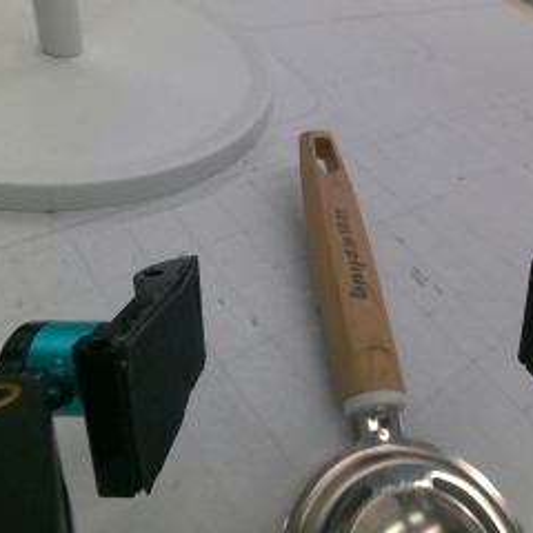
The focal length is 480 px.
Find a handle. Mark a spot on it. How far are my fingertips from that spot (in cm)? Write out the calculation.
Where the fingertips would meet: at (356, 298), depth: about 11.4 cm
Handle: at (365, 365), depth: about 14.9 cm
Ahead = object depth - fingertip depth = 14.9 - 11.4 = 3.5 cm
Right of the fingertips: about 0.6 cm
Down from the fingertips: about 2.3 cm
Distance = sqrt(ahead^2 + right^2 + down^2) = sqrt(3.5^2 + 0.6^2 + 2.3^2) = 4.2 cm
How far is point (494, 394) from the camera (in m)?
0.172
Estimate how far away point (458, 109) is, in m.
0.311
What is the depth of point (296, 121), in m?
0.260
